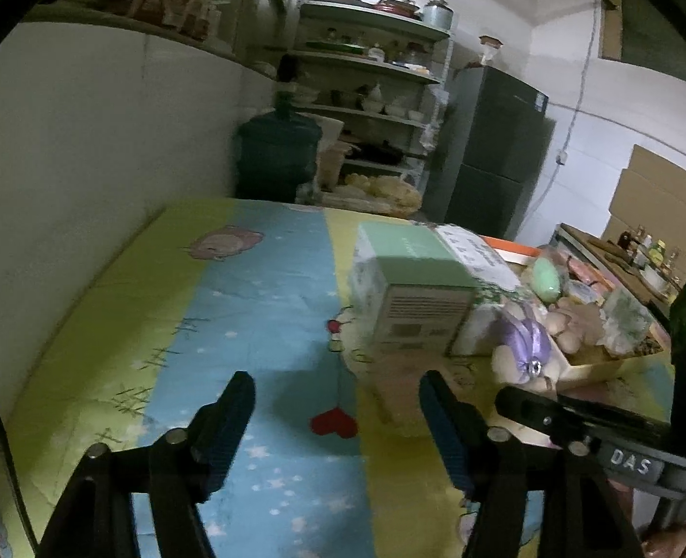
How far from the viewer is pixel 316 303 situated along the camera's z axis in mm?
249

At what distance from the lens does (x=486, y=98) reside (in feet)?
4.80

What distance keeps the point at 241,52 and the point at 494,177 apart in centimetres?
174.1

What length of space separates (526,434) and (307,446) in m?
0.14

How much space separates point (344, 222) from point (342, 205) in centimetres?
61.5

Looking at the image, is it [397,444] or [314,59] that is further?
[314,59]

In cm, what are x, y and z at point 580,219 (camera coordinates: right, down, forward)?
(155.4, -41.6, 145.9)

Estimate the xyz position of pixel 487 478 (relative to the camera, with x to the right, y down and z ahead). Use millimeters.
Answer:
(38, 51, 58)

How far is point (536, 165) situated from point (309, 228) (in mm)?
2198

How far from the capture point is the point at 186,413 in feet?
0.47

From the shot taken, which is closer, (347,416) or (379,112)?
(347,416)

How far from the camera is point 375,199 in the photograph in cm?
104.2

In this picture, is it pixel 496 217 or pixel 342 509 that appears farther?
pixel 496 217

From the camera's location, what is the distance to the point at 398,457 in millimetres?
145

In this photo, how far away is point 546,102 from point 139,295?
7.597 feet

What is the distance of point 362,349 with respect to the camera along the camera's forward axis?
0.21 m

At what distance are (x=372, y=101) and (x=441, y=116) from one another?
24.58 inches

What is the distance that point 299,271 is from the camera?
0.28m

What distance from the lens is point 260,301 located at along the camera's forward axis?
0.24 metres

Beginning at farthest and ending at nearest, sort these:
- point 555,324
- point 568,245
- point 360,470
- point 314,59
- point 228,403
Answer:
point 314,59, point 568,245, point 555,324, point 360,470, point 228,403

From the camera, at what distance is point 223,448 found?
0.248ft

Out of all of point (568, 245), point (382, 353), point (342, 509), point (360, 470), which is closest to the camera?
point (342, 509)

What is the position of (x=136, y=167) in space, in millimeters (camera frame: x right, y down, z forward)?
(-259, -146, 290)
